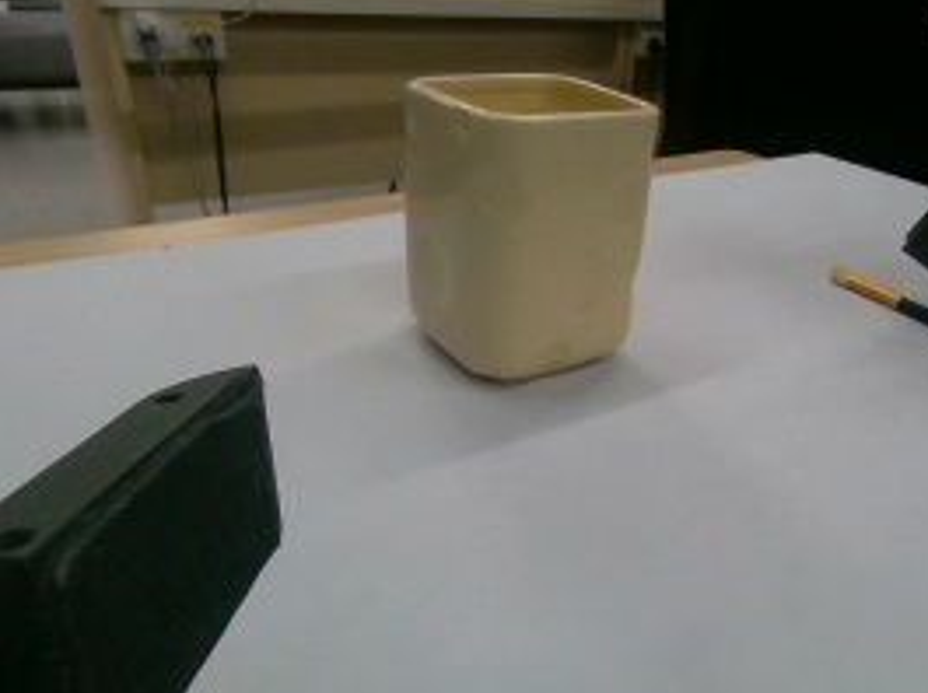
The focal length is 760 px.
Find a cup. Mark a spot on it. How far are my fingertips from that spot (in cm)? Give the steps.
Where the fingertips would meet: at (638, 398), depth ≈ 11.2 cm
Cup: at (530, 225), depth ≈ 28.3 cm
Forward = object depth − fingertip depth = 28.3 − 11.2 = 17.1 cm
Right of the fingertips ≈ -2.5 cm
Down from the fingertips ≈ -6.1 cm
Straight-line distance = √(forward² + right² + down²) = √(17.1² + (-2.5)² + (-6.1)²) = 18.3 cm
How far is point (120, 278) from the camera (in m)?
0.389
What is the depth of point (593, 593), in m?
0.226
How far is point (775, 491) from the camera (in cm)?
27.6
